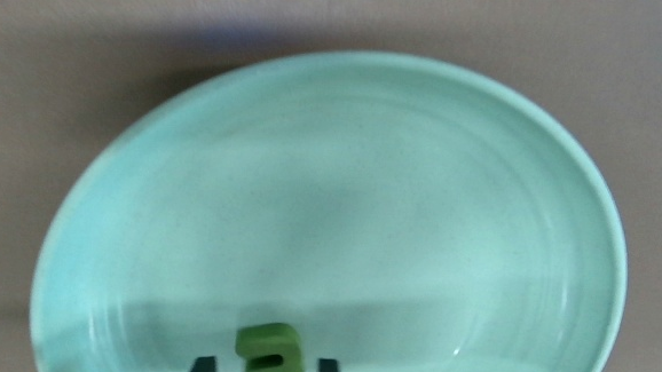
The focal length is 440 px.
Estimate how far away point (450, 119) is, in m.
0.134
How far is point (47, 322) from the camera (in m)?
0.140
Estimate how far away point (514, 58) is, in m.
0.139
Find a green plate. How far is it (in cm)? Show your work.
Location: (387, 176)
Endpoints: (31, 309), (623, 236)
Size in the image = √((623 - 31)² + (309 - 236)²) = 596 px
Real size ≈ 18.5 cm
Depth = focal length · real size / size in the image = 440 · 18.5 / 596 = 13.7 cm
